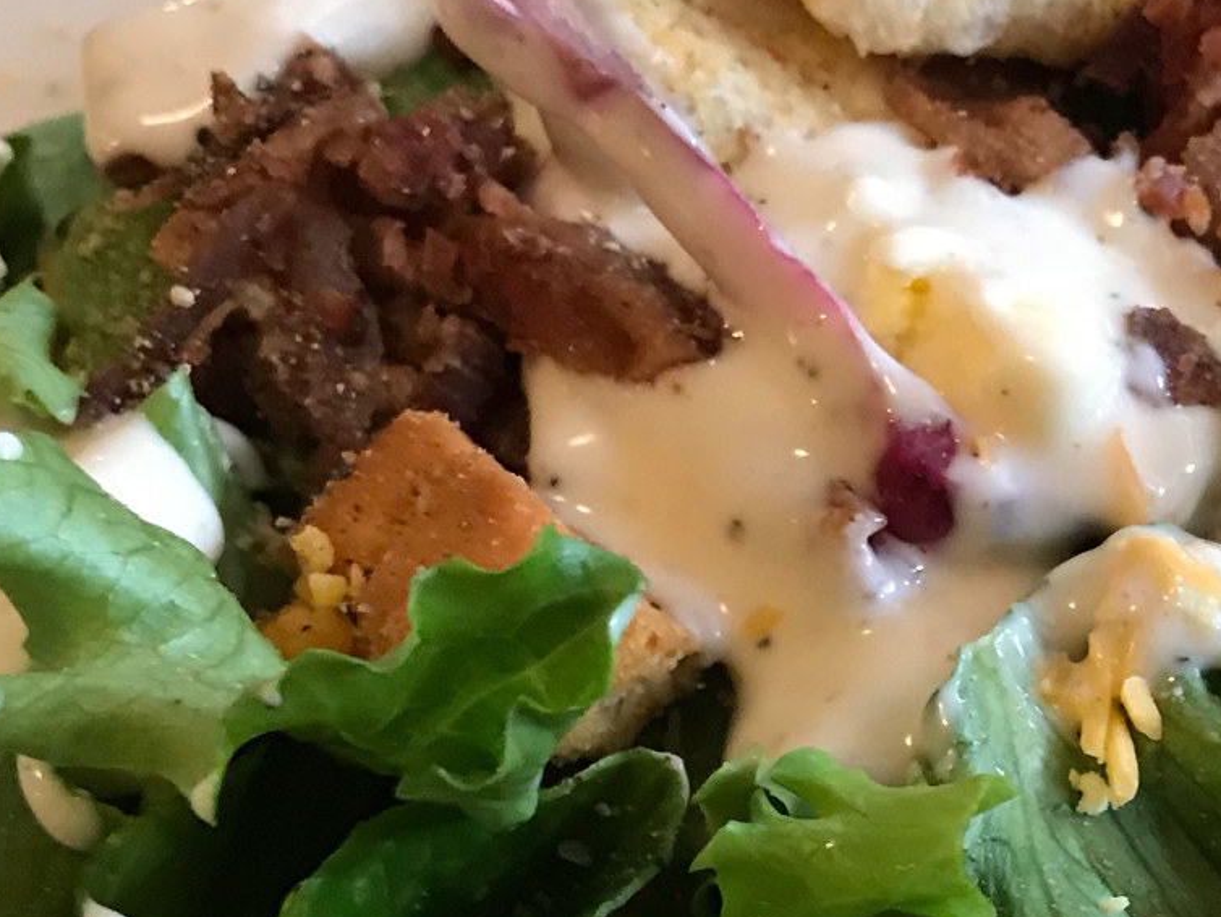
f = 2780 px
### Give the true size of the crouton at (428,528) along its longest axis. Measure in cm.
Somewhere around 2.4 centimetres.

